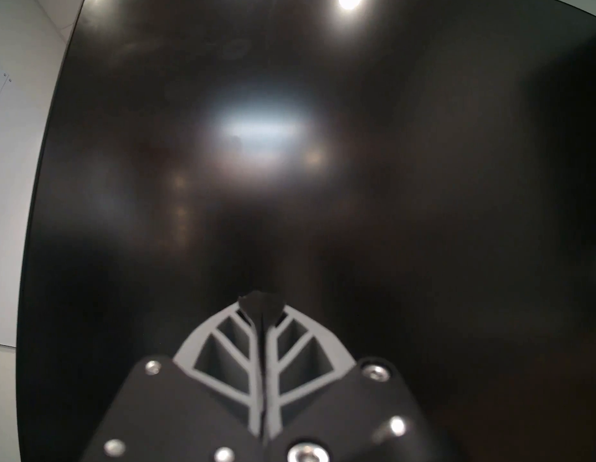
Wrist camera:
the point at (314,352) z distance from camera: 3.8in.
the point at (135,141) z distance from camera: 5.6in.
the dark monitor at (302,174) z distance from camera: 5.8in.
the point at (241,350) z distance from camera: 4.0in.
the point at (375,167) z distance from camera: 6.0in.
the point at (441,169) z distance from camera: 6.1in.
